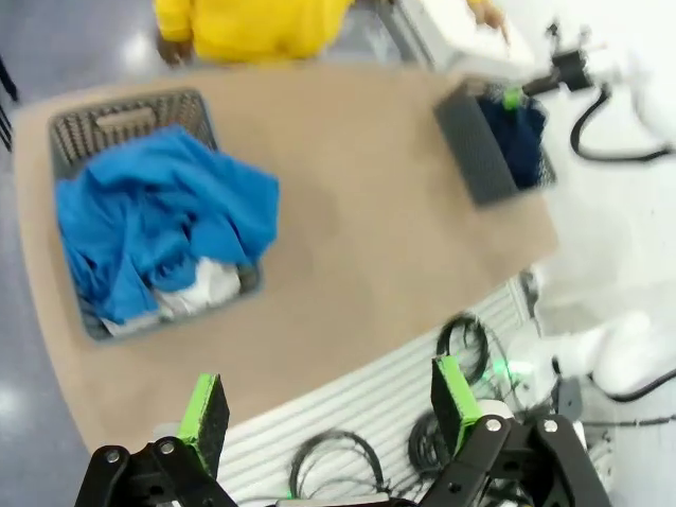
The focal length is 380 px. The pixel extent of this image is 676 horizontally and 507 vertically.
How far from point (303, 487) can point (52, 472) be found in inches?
41.39

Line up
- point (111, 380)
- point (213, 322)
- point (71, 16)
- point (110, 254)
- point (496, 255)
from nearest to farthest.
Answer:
point (110, 254)
point (111, 380)
point (213, 322)
point (496, 255)
point (71, 16)

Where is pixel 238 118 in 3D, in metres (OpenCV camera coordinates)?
(-0.172, -0.236, 0.628)

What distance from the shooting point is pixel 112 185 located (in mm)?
352

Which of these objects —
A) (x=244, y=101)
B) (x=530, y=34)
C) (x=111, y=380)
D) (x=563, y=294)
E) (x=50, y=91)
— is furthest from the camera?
(x=563, y=294)

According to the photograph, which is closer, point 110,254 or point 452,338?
point 110,254

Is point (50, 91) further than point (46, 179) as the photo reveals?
Yes

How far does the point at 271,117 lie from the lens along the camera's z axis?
25.89 inches

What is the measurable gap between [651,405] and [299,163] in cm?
210.2

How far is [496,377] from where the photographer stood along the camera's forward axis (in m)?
0.936

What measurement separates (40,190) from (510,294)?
112.9cm

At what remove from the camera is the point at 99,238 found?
1.165 feet

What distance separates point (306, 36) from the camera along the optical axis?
2.551 feet

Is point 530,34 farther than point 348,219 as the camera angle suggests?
Yes

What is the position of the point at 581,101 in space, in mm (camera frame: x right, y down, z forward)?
(1247, -784, 1582)

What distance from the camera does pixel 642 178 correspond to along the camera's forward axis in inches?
56.17

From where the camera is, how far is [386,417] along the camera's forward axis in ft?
2.526

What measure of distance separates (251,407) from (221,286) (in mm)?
198

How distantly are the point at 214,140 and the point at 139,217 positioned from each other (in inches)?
6.15

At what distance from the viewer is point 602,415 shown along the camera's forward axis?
1679 mm

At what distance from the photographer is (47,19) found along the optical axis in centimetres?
126.2

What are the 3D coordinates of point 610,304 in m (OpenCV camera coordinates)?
(1.509, 0.279, 1.733)

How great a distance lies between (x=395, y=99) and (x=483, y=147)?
22.3 cm
